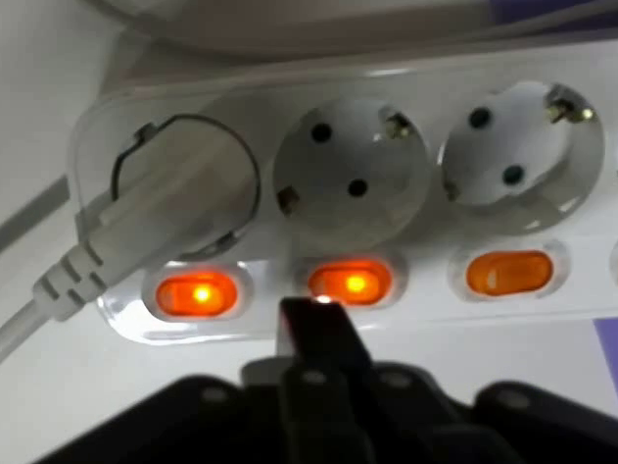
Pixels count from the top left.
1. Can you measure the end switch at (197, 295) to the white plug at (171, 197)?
Approximately 3.9 centimetres
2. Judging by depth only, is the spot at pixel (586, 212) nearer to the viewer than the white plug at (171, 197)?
No
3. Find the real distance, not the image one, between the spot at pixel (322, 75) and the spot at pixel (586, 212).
Approximately 7.7 centimetres
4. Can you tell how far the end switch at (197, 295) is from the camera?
Approximately 19.8 centimetres
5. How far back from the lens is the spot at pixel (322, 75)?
Approximately 18.2 centimetres
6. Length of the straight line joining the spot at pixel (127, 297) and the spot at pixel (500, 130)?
Approximately 11.2 centimetres
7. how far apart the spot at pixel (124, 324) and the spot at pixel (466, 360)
Approximately 11.9 centimetres
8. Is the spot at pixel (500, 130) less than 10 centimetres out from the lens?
No
